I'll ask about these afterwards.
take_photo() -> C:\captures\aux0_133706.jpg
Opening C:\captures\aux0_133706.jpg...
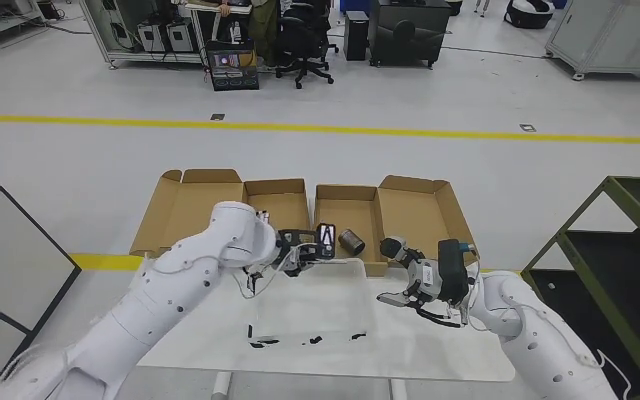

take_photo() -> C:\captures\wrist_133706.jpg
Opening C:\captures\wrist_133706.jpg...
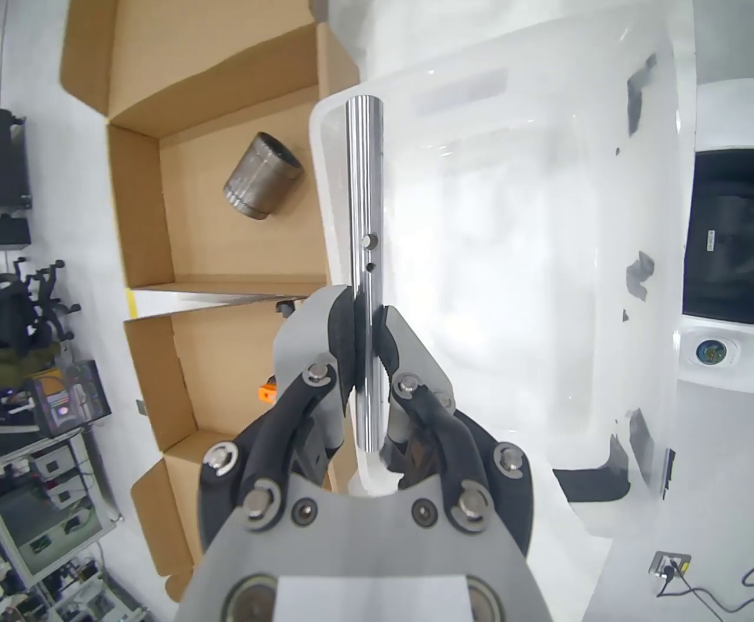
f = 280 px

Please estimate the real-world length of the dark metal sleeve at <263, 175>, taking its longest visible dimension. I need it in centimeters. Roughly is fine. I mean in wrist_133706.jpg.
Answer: 8
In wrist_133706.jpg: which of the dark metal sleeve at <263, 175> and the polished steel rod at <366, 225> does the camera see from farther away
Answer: dark metal sleeve
